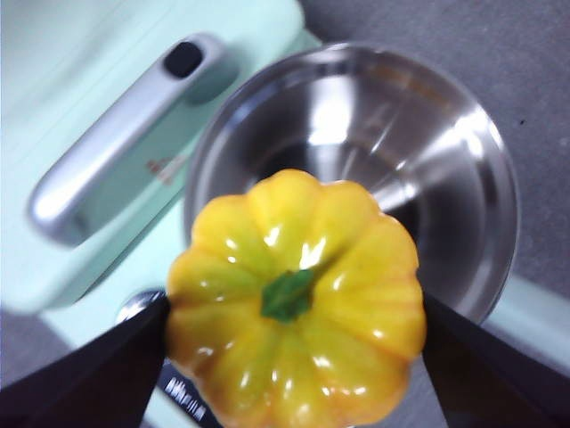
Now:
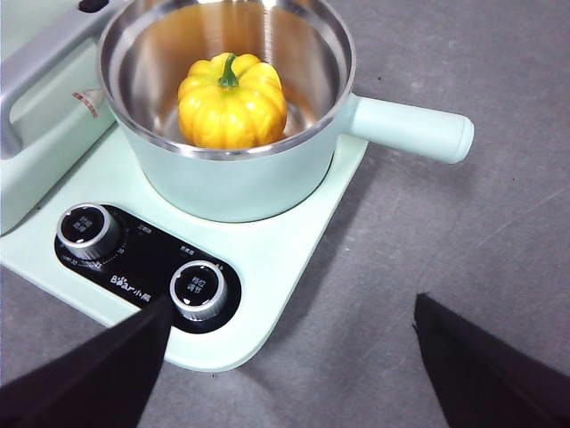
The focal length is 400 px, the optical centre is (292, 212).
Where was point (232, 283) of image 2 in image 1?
hidden
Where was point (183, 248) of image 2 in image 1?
hidden
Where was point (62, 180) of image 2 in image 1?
[129, 247]
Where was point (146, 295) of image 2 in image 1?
[203, 408]
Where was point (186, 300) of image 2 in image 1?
out of view
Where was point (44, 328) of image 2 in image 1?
hidden
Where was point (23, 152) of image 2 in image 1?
[88, 240]
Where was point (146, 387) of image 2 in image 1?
on the gripper
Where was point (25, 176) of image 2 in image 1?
[89, 265]
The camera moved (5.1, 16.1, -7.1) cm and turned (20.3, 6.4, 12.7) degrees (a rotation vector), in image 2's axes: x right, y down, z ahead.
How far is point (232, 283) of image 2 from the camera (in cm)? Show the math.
Same point in image 1: hidden, so can't triangulate
Estimated depth ≈ 26.7 cm
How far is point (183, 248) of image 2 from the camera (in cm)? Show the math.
Same point in image 1: hidden, so can't triangulate
Estimated depth ≈ 27.8 cm
